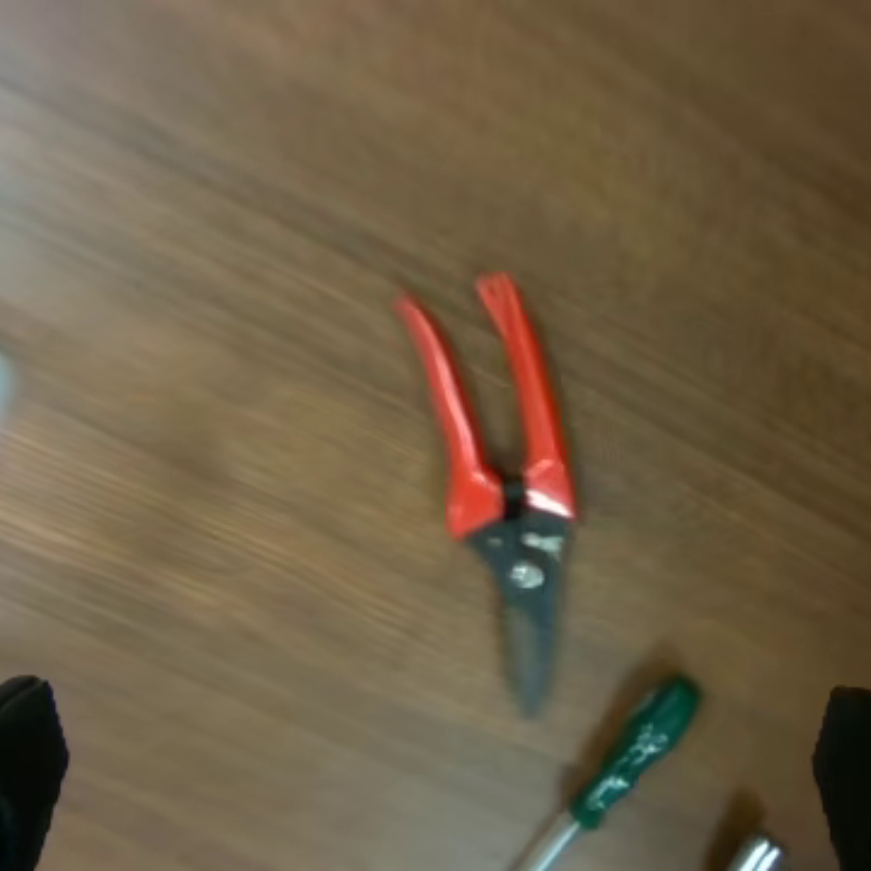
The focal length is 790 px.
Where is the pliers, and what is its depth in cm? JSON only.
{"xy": [506, 511], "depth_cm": 30.7}
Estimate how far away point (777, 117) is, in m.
0.334
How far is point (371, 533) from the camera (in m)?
0.312
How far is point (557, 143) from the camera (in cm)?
32.0
